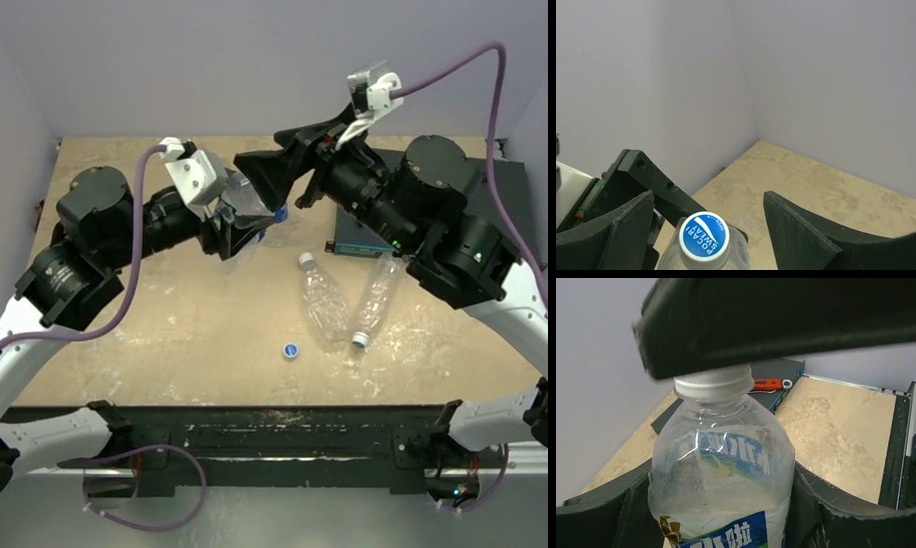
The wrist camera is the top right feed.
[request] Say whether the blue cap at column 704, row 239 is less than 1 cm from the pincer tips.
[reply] No.
